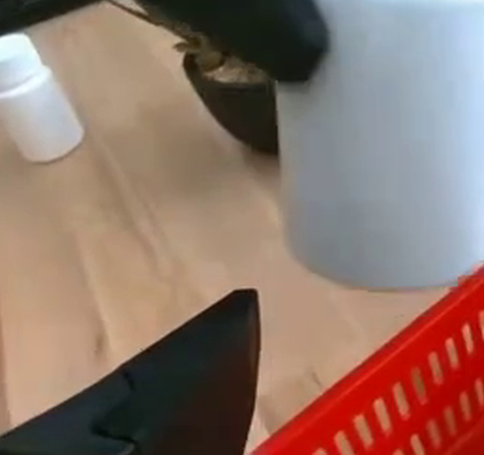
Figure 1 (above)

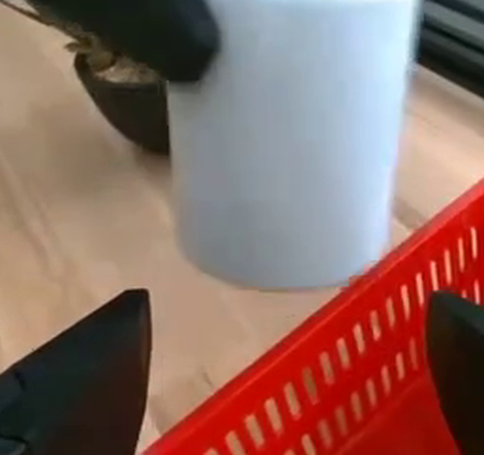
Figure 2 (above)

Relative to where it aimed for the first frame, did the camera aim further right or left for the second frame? right
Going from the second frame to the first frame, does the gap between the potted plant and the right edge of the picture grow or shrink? shrink
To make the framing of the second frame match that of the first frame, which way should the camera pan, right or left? left
